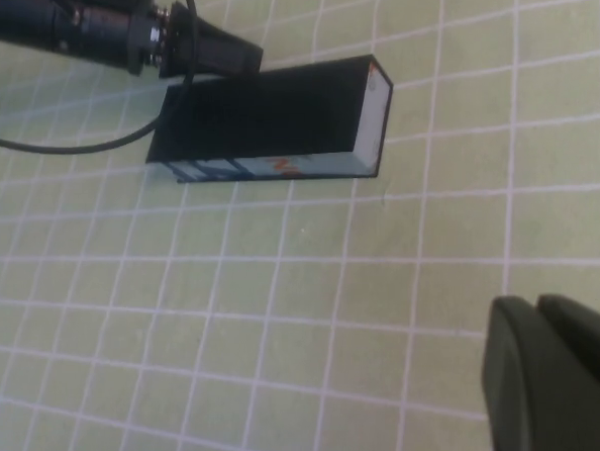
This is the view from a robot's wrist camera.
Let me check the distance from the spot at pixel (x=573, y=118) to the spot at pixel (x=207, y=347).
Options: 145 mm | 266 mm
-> 266 mm
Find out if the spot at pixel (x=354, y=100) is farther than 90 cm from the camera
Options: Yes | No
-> No
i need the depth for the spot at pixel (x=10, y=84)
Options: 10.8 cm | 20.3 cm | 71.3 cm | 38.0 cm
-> 71.3 cm
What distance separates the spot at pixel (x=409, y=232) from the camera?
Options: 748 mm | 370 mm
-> 370 mm
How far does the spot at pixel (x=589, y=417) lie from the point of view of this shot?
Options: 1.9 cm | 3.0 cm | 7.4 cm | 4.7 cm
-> 7.4 cm
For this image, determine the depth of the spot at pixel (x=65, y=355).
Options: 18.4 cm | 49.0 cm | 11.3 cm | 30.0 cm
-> 49.0 cm
